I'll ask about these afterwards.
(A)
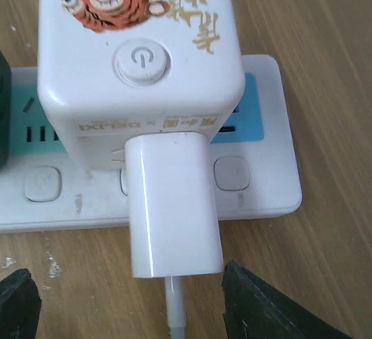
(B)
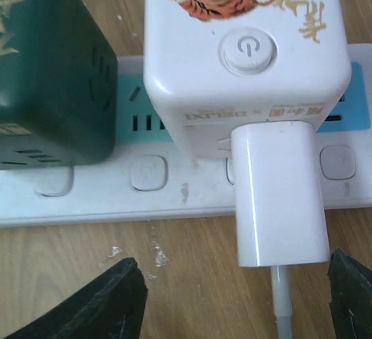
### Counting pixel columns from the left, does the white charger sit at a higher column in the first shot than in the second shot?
No.

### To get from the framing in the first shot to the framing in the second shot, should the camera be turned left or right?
Left.

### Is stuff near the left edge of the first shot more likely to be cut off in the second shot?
No.

